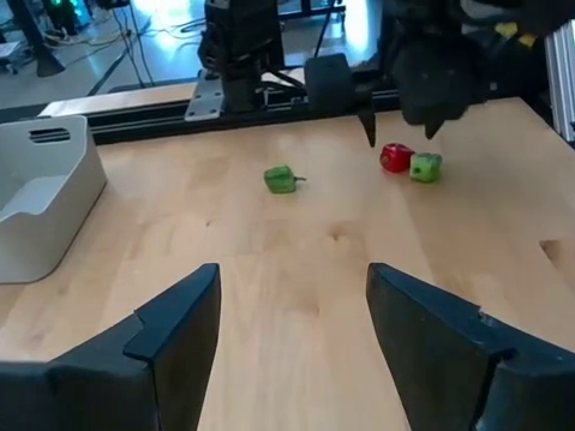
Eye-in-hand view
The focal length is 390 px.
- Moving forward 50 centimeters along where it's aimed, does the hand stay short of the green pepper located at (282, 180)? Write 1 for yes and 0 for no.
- 0
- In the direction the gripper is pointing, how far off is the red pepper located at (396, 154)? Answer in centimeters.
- Roughly 31.6 centimeters ahead of the tips.
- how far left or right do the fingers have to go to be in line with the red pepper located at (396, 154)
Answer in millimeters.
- 134 millimeters right, approximately.
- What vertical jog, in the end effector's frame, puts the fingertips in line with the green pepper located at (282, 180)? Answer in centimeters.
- Move the gripper 4.6 centimeters down.
